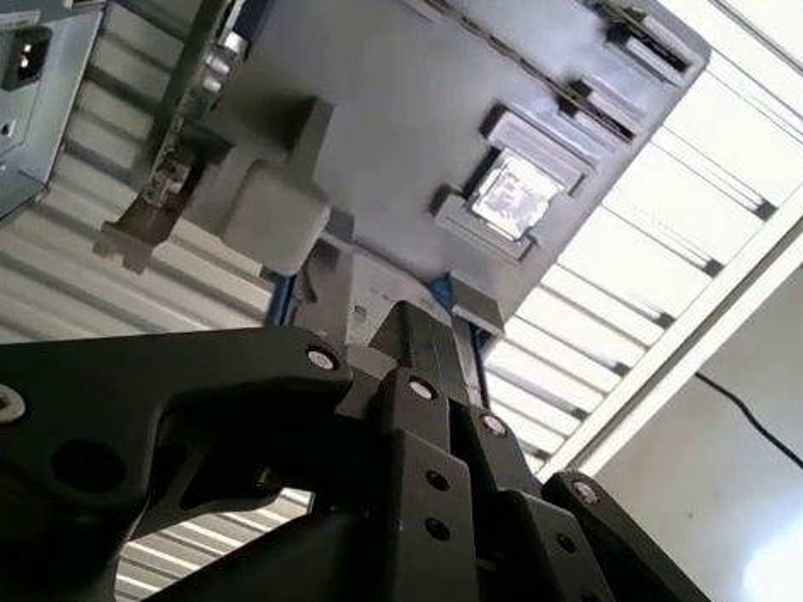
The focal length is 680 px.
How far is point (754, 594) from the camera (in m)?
1.72
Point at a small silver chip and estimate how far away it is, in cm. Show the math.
Pixel: (515, 193)
Endpoints: (492, 228), (534, 167)
Span in pixels = sqrt((534 - 492)**2 + (228 - 167)**2) = 74 px
Actual span ~ 3.6 cm
Depth = focal length * actual span / span in pixels = 680 * 3.6 / 74 = 33.1 cm
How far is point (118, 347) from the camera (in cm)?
8.8
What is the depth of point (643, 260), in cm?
37.7
